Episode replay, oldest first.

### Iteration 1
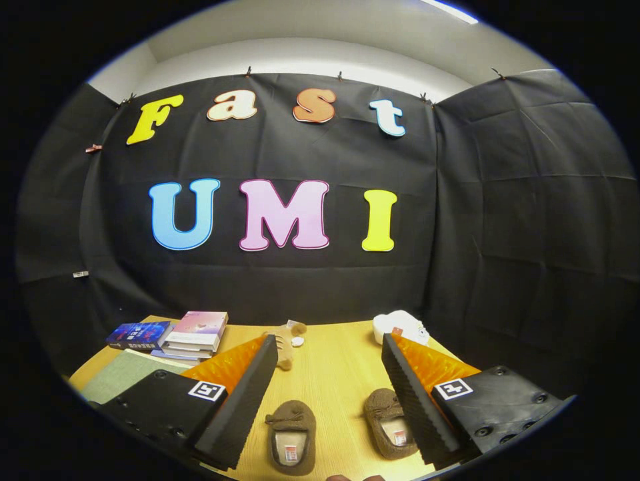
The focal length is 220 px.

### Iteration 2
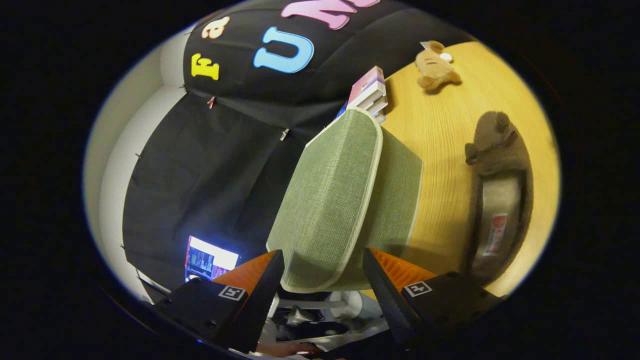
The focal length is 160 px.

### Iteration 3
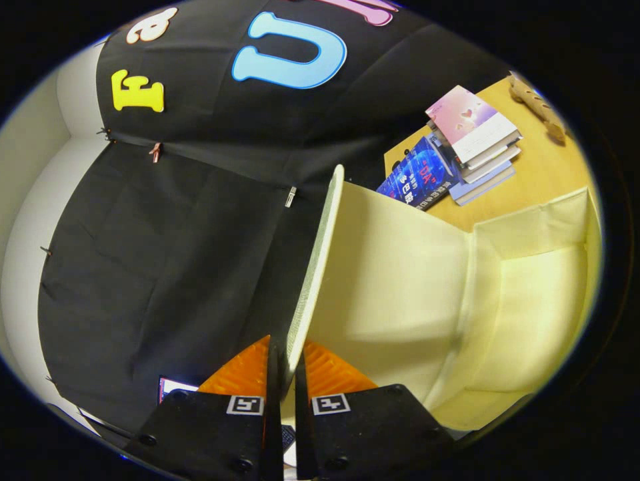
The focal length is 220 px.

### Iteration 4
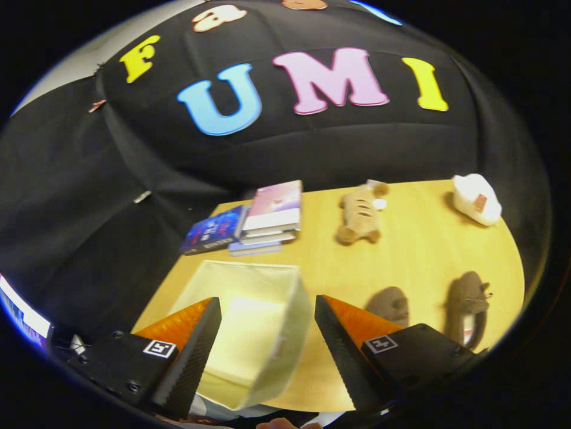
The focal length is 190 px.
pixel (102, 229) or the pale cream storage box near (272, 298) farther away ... pixel (102, 229)
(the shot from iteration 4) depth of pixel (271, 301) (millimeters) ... 383
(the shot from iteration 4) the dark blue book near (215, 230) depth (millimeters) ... 611
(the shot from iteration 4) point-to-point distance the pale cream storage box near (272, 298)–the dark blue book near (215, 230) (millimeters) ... 347
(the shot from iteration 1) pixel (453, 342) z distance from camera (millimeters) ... 839
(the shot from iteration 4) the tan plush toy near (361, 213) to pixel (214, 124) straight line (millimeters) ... 656
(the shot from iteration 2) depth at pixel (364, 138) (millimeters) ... 187
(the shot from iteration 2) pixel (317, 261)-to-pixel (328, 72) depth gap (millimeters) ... 475
